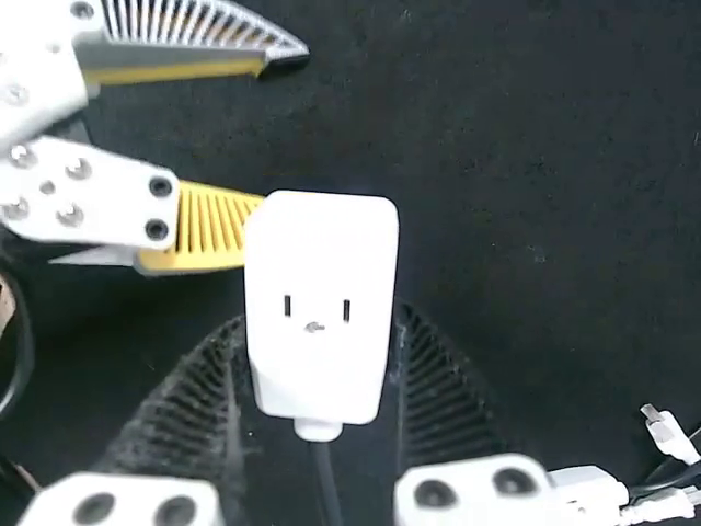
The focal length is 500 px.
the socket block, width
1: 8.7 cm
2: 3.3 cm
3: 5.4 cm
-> 2
